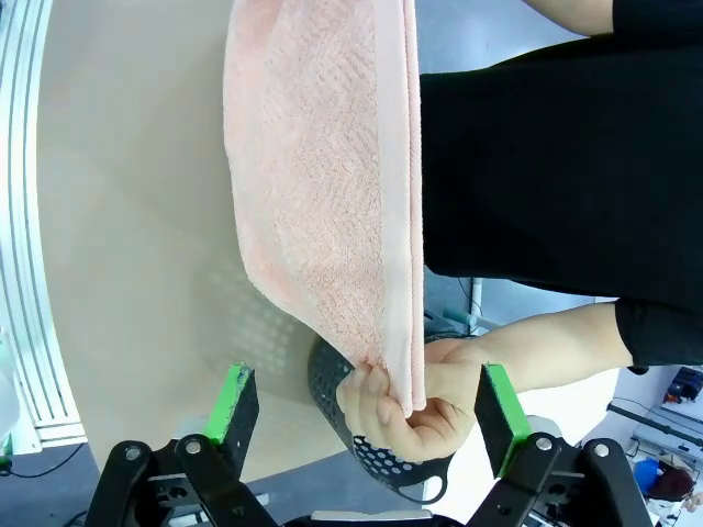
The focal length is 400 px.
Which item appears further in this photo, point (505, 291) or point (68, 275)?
point (505, 291)

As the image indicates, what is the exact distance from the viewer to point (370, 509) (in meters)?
2.050

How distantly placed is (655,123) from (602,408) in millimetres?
1587

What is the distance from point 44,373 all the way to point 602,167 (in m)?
0.917

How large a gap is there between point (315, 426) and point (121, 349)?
0.365 metres

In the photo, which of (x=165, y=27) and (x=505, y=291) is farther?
(x=505, y=291)

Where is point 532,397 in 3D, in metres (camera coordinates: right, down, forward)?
(0.544, 0.388, 1.082)

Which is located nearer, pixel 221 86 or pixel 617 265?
pixel 617 265

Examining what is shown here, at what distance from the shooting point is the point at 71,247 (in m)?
0.435

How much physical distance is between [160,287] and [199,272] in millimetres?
60

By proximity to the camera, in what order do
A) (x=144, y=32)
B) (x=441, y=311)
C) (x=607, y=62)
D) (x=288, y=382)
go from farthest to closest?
(x=441, y=311)
(x=288, y=382)
(x=144, y=32)
(x=607, y=62)

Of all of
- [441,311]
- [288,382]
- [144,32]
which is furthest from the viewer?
[441,311]

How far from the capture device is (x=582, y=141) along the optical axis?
0.421 m

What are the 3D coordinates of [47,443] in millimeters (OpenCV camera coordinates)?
(-582, 329, 542)

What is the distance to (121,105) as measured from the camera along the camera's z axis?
43.8cm

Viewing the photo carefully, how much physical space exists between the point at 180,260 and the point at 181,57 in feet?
0.953

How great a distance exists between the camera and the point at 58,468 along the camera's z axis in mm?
1183

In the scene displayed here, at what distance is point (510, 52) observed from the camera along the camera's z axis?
2.021m

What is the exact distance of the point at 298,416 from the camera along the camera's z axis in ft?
2.156

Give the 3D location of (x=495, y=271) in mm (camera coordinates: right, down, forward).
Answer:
(241, 2, 641)

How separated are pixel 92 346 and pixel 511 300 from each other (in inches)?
91.37

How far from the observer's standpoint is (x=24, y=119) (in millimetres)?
457

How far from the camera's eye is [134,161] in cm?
46.4
